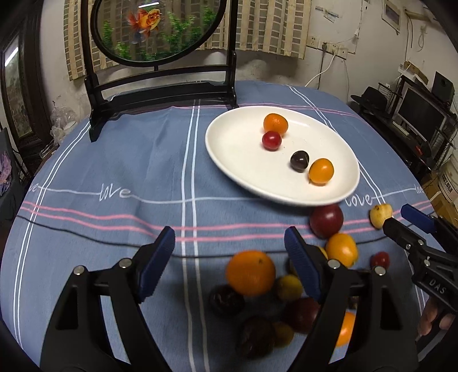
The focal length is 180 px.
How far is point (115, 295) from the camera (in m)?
0.048
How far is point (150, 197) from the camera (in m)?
0.214
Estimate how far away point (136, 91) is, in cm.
33.9
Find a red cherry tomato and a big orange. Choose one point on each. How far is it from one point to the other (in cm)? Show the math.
Red cherry tomato: pixel (271, 138), depth ≈ 26.3 cm
Big orange: pixel (250, 271), depth ≈ 12.9 cm
Offset across the image ≈ 14.8 cm
Depth offset = 26.3 − 12.9 = 13.4 cm
Distance = √(offset across the image² + depth offset²) = √(14.8² + 13.4²) = 20.0 cm
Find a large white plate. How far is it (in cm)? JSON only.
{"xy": [234, 134], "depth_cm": 29.8}
